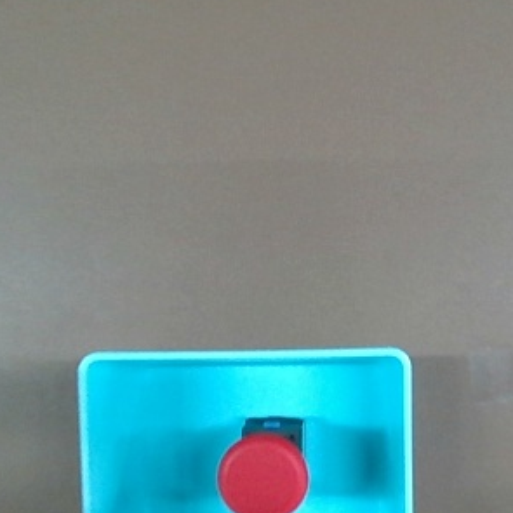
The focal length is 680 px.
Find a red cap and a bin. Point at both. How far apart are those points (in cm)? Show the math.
Red cap: pixel (265, 479), depth ≈ 28.2 cm
Bin: pixel (404, 449), depth ≈ 29.3 cm
Gap in the image plane ≈ 6.0 cm
Depth gap = 29.3 - 28.2 = 1.1 cm
Distance = √(gap in the image plane² + depth gap²) = √(6.0² + 1.1²) = 6.1 cm
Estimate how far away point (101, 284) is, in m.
0.36
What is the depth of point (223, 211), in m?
0.36
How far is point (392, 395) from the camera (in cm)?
32.2
